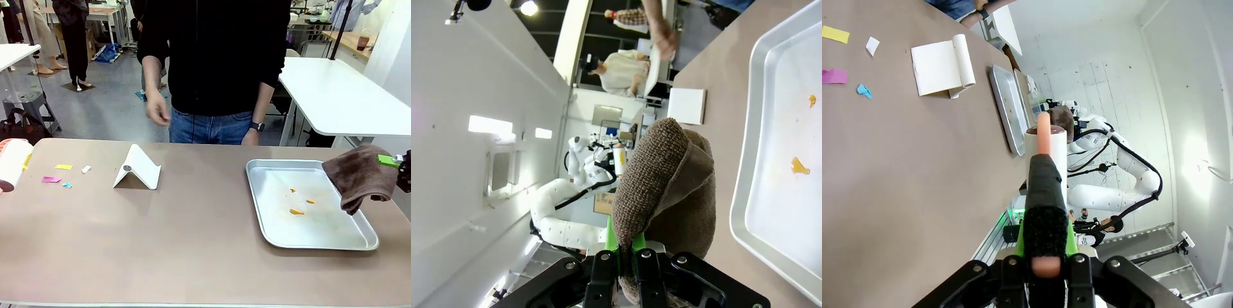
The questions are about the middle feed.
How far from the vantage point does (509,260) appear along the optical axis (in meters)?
3.212

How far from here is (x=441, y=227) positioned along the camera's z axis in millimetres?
1704

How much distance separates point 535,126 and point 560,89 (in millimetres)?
1370

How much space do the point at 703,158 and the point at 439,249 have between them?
7.990ft

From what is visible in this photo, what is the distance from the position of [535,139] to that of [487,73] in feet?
6.135

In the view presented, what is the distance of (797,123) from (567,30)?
5431 mm

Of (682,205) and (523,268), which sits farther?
(523,268)

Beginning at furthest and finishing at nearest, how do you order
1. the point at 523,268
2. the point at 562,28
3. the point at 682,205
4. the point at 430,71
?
the point at 562,28, the point at 523,268, the point at 430,71, the point at 682,205

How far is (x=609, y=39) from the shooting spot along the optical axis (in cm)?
483.6

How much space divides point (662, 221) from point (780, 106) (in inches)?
12.06

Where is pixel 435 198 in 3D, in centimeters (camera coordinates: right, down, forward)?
(-161.2, 36.0, 163.0)

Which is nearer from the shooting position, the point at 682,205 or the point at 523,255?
the point at 682,205

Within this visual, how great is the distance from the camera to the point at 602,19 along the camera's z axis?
4.778 meters

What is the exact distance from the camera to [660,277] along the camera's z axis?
0.300 ft

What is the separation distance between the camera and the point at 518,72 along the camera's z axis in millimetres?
2953

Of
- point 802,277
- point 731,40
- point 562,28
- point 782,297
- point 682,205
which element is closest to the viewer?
point 682,205

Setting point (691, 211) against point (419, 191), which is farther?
point (419, 191)

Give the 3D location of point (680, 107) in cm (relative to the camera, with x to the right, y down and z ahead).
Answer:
(19.6, -15.4, 69.4)

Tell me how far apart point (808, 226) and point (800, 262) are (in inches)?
1.85

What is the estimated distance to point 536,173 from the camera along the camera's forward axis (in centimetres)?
427.2

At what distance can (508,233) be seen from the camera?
3.192 metres

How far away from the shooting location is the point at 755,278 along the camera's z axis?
11.59 inches

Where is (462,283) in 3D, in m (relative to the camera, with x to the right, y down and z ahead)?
(-1.717, 1.403, 1.942)
